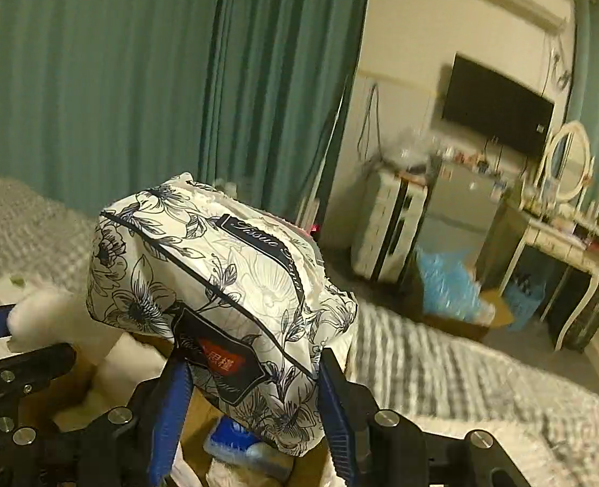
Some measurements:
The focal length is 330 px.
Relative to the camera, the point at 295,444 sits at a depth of 0.11 meters.
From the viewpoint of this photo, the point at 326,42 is 1.74 meters away.
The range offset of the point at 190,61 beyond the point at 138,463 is 1.57 meters.
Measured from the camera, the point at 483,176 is 1.50 meters away.
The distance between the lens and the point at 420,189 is 1.54 meters.
